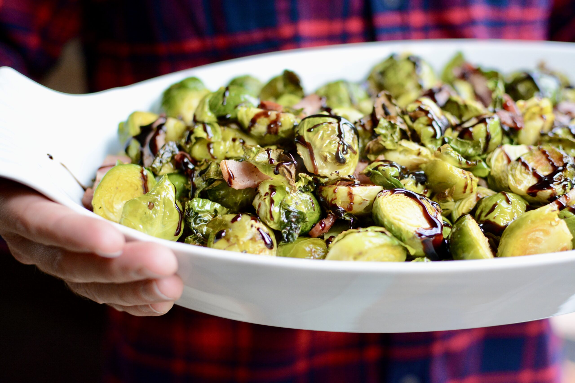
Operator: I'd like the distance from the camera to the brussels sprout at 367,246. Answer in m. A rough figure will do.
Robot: The camera is 0.24 m from the brussels sprout at 367,246.
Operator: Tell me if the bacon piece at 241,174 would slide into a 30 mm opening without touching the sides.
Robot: yes
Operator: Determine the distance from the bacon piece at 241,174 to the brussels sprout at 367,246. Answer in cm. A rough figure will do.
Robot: Best guess: 7 cm.
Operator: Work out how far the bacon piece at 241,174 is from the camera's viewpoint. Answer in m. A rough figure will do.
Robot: I'd estimate 0.27 m.
